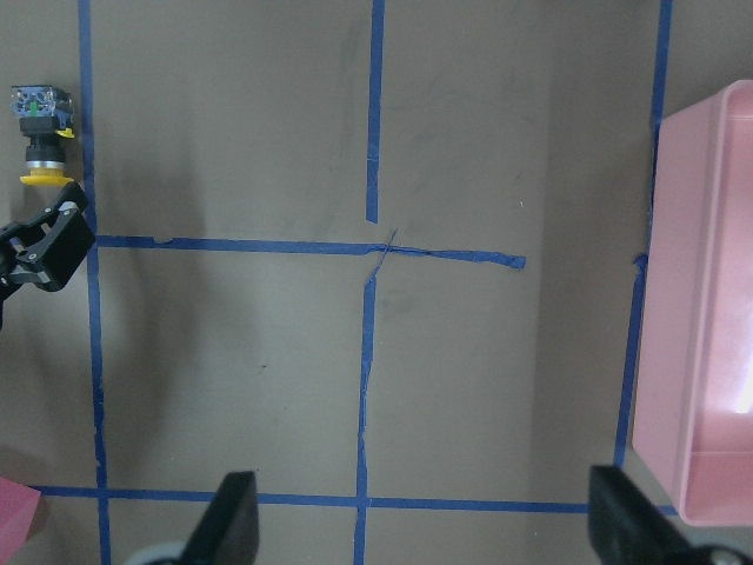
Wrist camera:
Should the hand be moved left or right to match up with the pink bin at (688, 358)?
right

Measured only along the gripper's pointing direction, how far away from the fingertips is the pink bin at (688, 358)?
roughly 24cm

